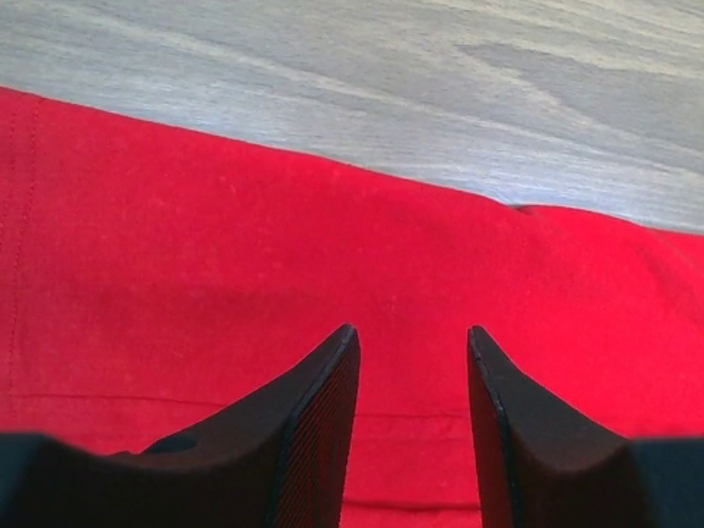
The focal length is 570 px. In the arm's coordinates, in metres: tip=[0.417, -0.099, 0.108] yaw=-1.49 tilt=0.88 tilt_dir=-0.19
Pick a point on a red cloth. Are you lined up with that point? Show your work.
Red cloth: at (156, 266)
Going straight down, the gripper lands at: (355, 305)
Offset right in the picture ≈ -0.074 m
Offset up in the picture ≈ 0.017 m
Picture right, in the arm's axes = (cos(yaw), sin(yaw)) = (cos(-1.49), sin(-1.49)) = (0.081, -0.997)
Picture up, in the arm's axes = (-sin(yaw), cos(yaw)) = (0.997, 0.081)
Move = offset right * picture right + offset up * picture up = -0.074 * (0.081, -0.997) + 0.017 * (0.997, 0.081) = (0.011, 0.075) m
Target = tip + move = (0.417, -0.099) + (0.011, 0.075) = (0.428, -0.024) m
Length of the move = sqrt(0.011^2 + 0.075^2) = 0.076 m
Lined up (within 0.02 m)? 0.076 >= 0.02, so no
